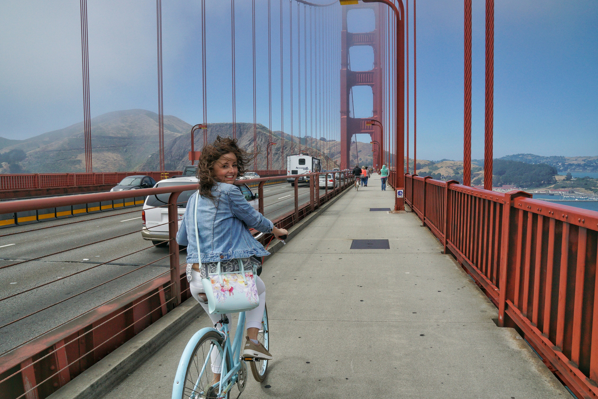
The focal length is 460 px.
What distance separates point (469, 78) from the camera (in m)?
8.37

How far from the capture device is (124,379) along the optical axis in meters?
2.84

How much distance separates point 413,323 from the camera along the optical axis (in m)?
3.77

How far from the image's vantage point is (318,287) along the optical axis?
16.2 feet

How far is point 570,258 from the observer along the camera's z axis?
96.3 inches

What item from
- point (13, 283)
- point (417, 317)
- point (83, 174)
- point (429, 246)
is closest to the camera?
point (417, 317)

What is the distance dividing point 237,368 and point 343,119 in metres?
75.3

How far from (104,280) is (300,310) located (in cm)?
320

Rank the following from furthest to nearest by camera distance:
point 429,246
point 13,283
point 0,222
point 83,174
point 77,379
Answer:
point 83,174 > point 0,222 > point 429,246 > point 13,283 > point 77,379

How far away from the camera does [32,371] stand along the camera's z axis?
2400mm

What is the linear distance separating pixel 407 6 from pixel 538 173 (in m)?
12.4

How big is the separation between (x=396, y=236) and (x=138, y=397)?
20.8ft

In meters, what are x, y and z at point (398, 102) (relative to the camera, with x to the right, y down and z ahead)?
(3.15, -3.08, 14.70)

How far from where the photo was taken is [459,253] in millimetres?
5582

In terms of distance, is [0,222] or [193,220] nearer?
[193,220]

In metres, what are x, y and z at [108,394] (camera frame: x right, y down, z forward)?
(-1.09, 1.11, 2.65)

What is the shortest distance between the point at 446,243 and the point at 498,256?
266cm

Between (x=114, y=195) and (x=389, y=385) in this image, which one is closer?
(x=389, y=385)

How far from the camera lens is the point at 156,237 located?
733cm

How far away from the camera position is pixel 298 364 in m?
3.04

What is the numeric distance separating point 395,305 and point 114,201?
1812cm

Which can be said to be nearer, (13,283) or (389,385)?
(389,385)

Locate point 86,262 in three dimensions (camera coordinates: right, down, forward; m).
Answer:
(-3.37, 0.99, 7.35)
